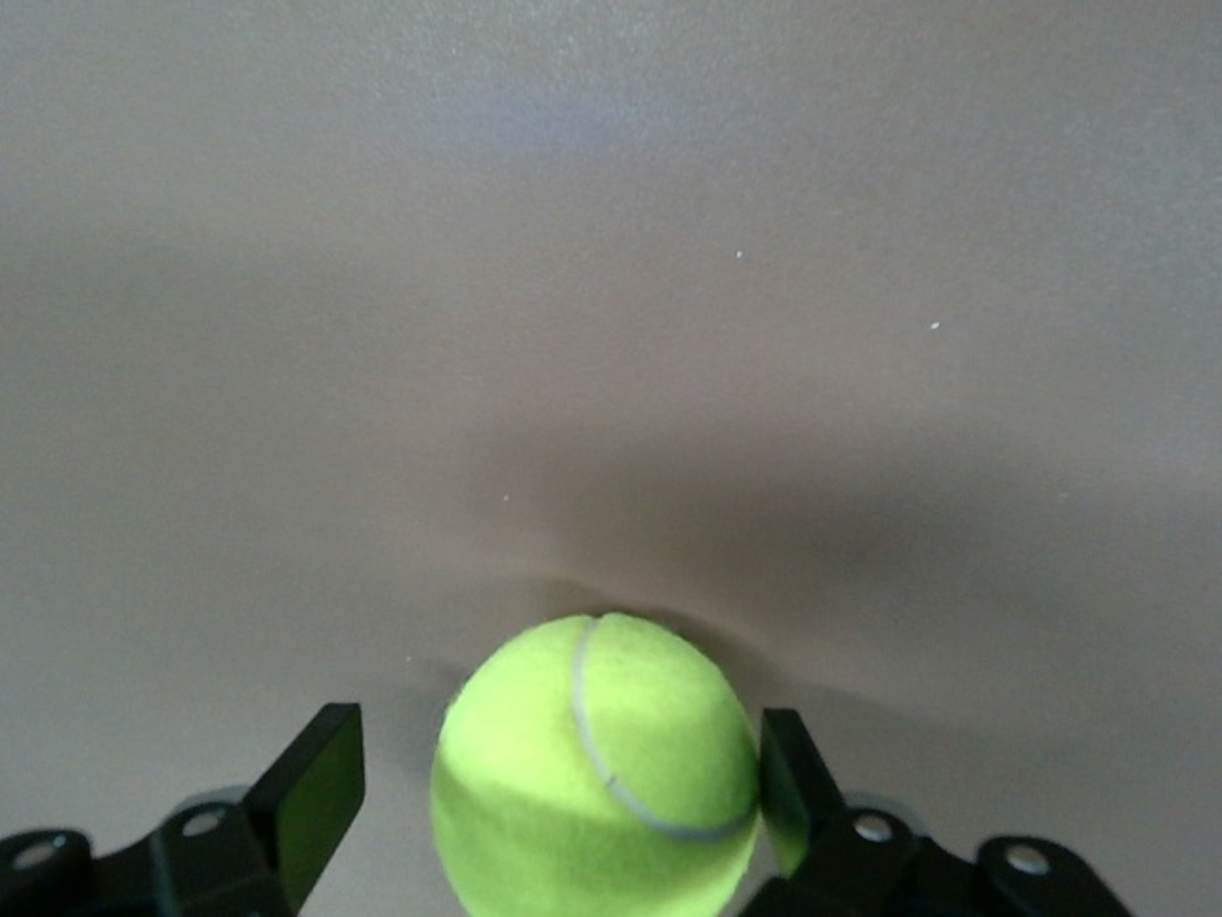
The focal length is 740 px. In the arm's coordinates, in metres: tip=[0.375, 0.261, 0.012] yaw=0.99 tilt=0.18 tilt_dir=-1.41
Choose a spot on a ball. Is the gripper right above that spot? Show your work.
Ball: at (598, 765)
Spot straight below the gripper: (567, 730)
Gap right in the image ≈ 0.013 m
Gap up in the image ≈ 0.017 m (measured in the arm's xy plane; from this camera angle, the point appears below the landing spot)
Image right, in the arm's axes = (cos(yaw), sin(yaw)) = (cos(0.99), sin(0.99)) = (0.549, 0.836)
Image up, in the arm's axes = (-sin(yaw), cos(yaw)) = (-0.836, 0.549)
Move = gap right × image right + gap up × image up = 0.013 × (0.549, 0.836) + 0.017 × (-0.836, 0.549) = (-0.007, 0.020) m
New position = tip + move = (0.375, 0.261) + (-0.007, 0.020) = (0.368, 0.281) m
Distance to move = √((-0.007)² + 0.020²) = 0.021 m
Lined up (within 0.02 m)? 0.021 ≥ 0.02, so no
